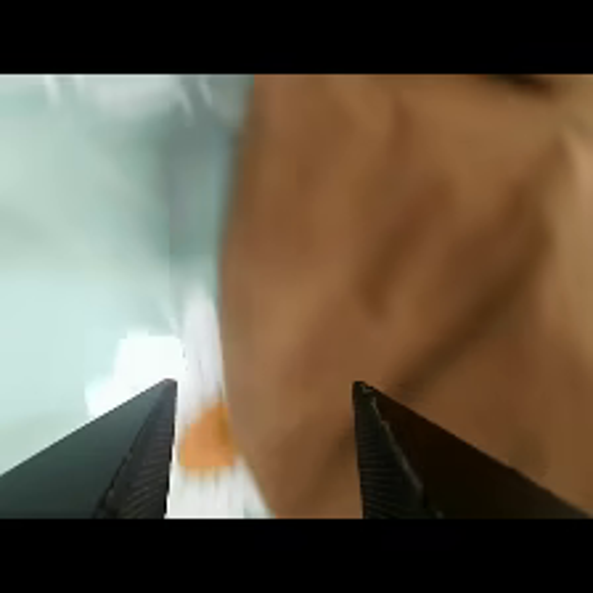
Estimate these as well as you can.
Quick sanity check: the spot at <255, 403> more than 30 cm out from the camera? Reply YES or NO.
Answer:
NO.
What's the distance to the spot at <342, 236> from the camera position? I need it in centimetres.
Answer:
22.7
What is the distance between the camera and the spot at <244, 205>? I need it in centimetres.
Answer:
19.9
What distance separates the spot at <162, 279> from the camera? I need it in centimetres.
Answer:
19.4
